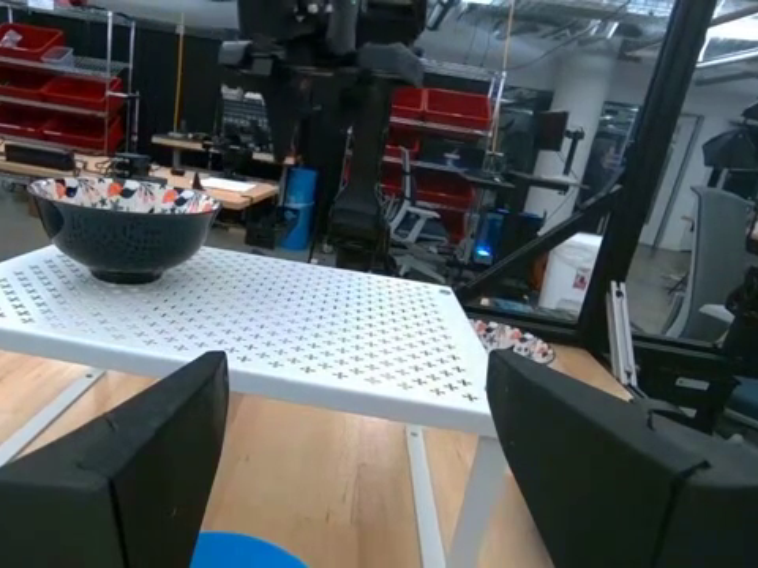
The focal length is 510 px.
Is the bowl seen at (128, 226)'s width under 0.045 m? Answer yes or no.
no

The bowl seen at (128, 226) from the white perforated board seen at (352, 341), distance? In meters, please. Round it. Number only.
0.14

